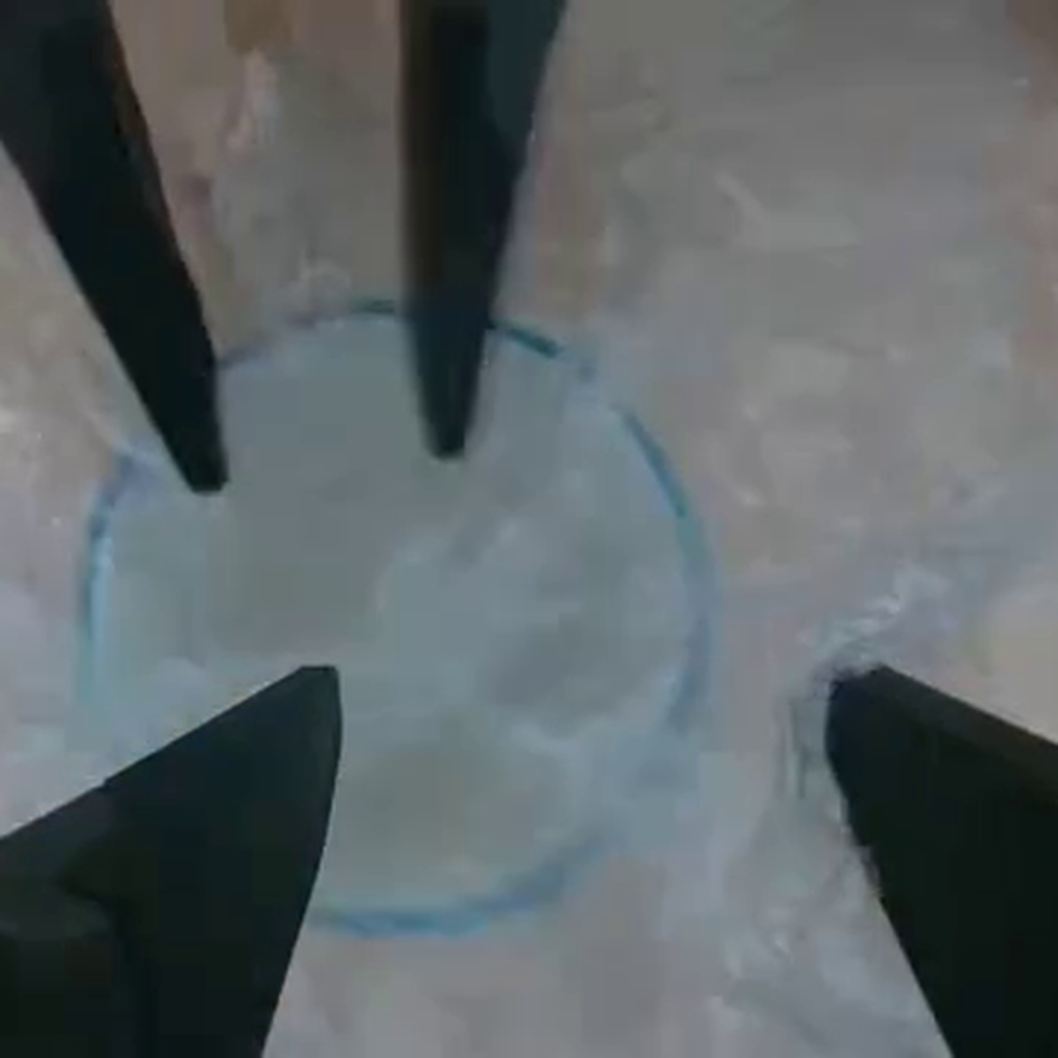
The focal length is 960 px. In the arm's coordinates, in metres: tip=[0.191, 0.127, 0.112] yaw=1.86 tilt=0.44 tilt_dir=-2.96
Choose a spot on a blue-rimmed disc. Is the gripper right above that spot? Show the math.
Blue-rimmed disc: pixel (483, 577)
Going straight down, the gripper lands at: (512, 650)
Gap right in the image ≈ -0.007 m
Gap up in the image ≈ 0.017 m
Image right, in the arm's axes = (cos(yaw), sin(yaw)) = (cos(1.86), sin(1.86)) = (-0.285, 0.958)
Image up, in the arm's axes = (-sin(yaw), cos(yaw)) = (-0.958, -0.285)
Move = gap right × image right + gap up × image up = -0.007 × (-0.285, 0.958) + 0.017 × (-0.958, -0.285) = (-0.014, -0.012) m
Goal = tip + move = (0.191, 0.127) + (-0.014, -0.012) = (0.177, 0.115) m
Length of the move = √((-0.014)² + (-0.012)²) = 0.018 m
Lined up (within 0.02 m)? 0.018 < 0.02, so yes
